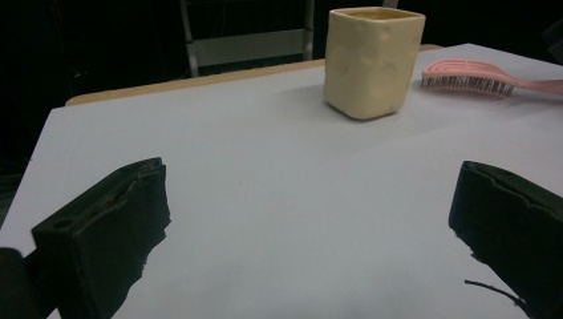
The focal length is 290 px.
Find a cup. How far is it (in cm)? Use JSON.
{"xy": [373, 37], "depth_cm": 28.4}
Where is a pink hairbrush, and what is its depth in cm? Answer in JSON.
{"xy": [452, 75], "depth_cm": 39.8}
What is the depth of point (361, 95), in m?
0.320
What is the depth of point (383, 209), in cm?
22.6
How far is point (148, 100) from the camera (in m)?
0.395
